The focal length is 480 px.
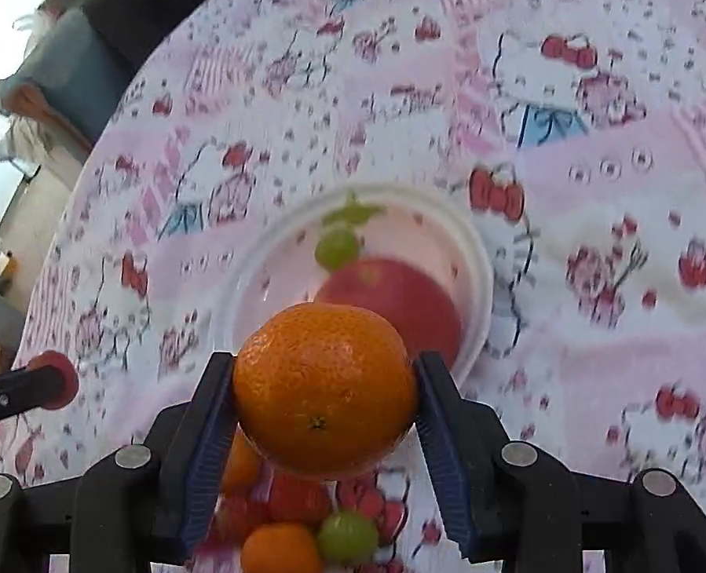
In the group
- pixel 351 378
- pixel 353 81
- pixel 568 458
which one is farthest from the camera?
pixel 353 81

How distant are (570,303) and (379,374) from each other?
19.8 centimetres

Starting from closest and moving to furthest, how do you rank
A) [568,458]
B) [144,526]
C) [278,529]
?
1. [144,526]
2. [568,458]
3. [278,529]

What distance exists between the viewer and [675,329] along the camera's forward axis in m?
0.217

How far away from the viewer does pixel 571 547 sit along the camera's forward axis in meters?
0.056

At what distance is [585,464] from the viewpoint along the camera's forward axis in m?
0.205

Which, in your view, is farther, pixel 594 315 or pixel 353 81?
pixel 353 81

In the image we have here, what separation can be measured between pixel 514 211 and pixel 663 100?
0.141 metres

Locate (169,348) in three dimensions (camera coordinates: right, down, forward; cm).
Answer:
(-15.4, 5.4, 38.6)

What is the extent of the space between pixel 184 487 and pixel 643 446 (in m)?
0.211

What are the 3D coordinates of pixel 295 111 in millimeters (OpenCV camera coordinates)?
(-57, -175, 461)

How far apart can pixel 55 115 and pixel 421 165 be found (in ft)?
1.625

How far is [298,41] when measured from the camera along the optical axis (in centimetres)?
53.1

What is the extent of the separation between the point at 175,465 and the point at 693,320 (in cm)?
25.2

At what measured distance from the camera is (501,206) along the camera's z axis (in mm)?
302

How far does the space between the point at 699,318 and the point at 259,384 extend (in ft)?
0.761

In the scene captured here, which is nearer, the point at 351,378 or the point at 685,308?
the point at 351,378

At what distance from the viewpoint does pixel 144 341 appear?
399 mm

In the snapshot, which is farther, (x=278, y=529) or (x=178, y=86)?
(x=178, y=86)

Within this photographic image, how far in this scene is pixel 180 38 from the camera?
56.5cm

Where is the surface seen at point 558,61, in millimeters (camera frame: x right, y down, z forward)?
(167, -175, 331)

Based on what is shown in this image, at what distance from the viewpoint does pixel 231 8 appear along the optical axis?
24.01 inches

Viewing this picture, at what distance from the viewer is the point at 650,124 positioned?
10.53 inches
